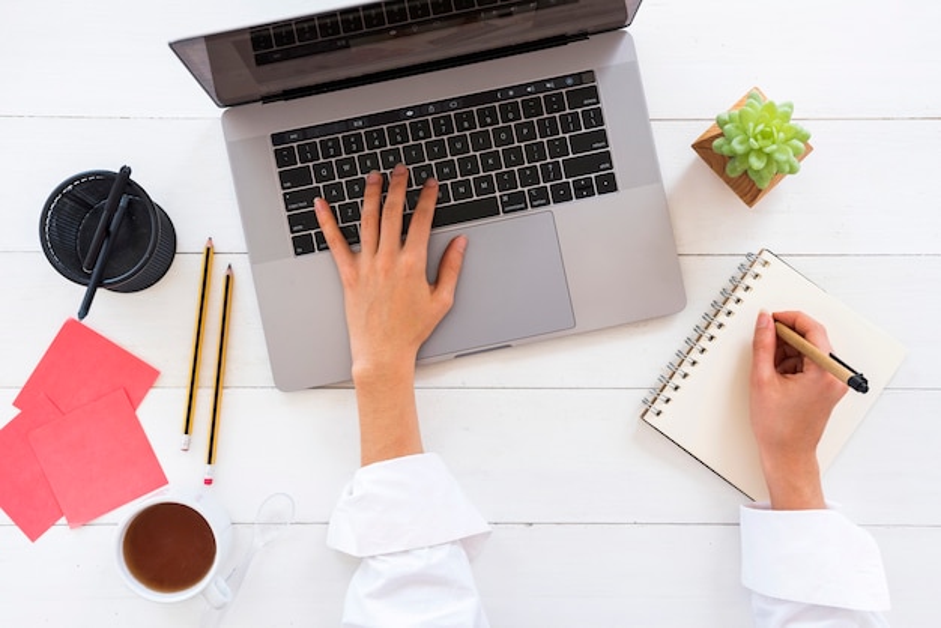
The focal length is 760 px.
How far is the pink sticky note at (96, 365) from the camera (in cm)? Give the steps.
Opposite edges: (45, 351), (138, 408)
Real size: about 11.6 cm
Size in pixels = sqrt((138 - 45)^2 + (408 - 351)^2) = 109 px
Distance from the camera = focal length * real size / size in pixels = 760 * 11.6 / 109 = 80.9 cm
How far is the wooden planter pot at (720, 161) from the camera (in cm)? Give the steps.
Opposite edges: (704, 161), (768, 99)
Real size: about 9.4 cm
Size in pixels = sqrt((768 - 704)^2 + (161 - 99)^2) = 89 px
Distance from the camera = focal length * real size / size in pixels = 760 * 9.4 / 89 = 80.3 cm
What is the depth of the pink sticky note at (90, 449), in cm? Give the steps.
Opposite edges: (48, 481), (146, 434)
Real size: about 11.6 cm
Size in pixels = sqrt((146 - 48)^2 + (481 - 434)^2) = 109 px
Distance from the camera = focal length * real size / size in pixels = 760 * 11.6 / 109 = 80.9 cm
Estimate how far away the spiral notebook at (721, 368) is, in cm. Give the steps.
Opposite edges: (838, 298), (711, 472)
Real size: about 22.6 cm
Size in pixels = sqrt((838 - 711)^2 + (472 - 298)^2) = 215 px
Distance from the camera = focal length * real size / size in pixels = 760 * 22.6 / 215 = 79.9 cm
